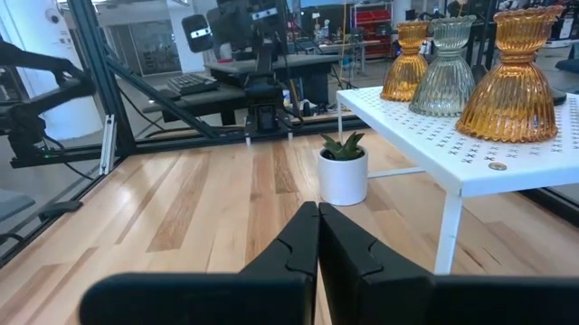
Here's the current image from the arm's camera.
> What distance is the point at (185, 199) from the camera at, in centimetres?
49.6 cm
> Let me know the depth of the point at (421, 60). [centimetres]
36.8 cm
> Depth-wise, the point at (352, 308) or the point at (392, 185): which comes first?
the point at (352, 308)
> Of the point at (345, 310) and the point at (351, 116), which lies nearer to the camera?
the point at (345, 310)
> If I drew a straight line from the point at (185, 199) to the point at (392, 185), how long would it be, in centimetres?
34.6 cm
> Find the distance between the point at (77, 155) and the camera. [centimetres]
72.6 cm
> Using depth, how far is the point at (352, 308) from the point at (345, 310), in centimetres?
0.6 cm
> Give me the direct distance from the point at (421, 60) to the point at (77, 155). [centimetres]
78.7 cm
